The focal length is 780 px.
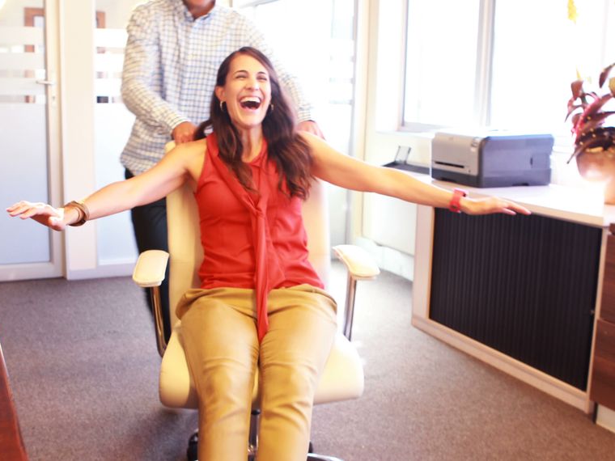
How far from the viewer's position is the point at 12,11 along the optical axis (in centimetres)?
424

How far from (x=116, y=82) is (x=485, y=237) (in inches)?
93.4

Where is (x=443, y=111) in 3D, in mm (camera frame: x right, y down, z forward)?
(793, -699, 4627)

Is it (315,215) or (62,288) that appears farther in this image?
(62,288)

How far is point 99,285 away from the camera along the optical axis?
4.43 metres

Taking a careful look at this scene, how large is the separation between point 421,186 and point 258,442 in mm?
856

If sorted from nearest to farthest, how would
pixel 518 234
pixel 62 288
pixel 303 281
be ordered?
pixel 303 281, pixel 518 234, pixel 62 288

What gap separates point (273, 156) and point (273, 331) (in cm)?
50

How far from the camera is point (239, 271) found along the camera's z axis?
6.74 feet

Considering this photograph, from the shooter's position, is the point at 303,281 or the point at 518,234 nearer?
the point at 303,281

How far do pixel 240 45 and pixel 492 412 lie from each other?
155cm

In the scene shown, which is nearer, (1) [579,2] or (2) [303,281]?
(2) [303,281]

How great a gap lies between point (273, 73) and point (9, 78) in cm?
265

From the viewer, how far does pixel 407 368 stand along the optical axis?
3217mm

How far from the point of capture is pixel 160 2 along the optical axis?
2.56 m

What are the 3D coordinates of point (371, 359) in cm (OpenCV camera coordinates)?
(27, 54, 332)

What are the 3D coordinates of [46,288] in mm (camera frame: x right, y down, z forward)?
(-1470, 326, 4357)

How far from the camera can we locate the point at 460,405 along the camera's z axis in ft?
9.36

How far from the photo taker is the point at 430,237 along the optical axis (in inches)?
141

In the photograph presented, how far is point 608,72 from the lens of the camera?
9.34 ft

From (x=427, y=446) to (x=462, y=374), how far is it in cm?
69

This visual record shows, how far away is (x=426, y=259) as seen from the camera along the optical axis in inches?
143

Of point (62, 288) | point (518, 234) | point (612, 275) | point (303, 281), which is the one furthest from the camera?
point (62, 288)
